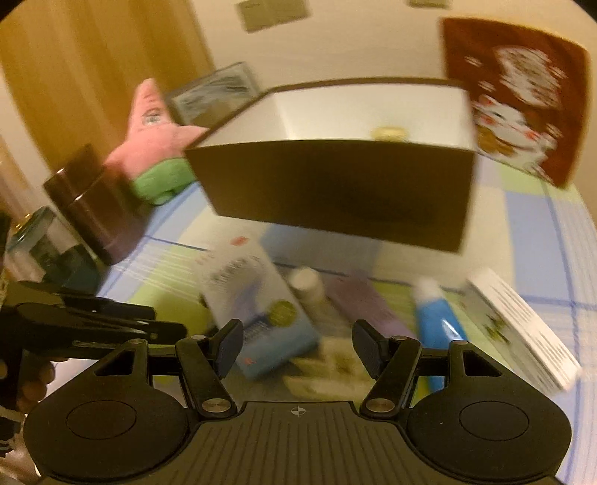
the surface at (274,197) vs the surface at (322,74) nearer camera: surface at (274,197)
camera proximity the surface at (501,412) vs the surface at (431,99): surface at (501,412)
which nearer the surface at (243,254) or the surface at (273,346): surface at (273,346)
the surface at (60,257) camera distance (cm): 30
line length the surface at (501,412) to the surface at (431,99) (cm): 44
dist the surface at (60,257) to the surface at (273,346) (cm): 35
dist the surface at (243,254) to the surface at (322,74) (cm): 53
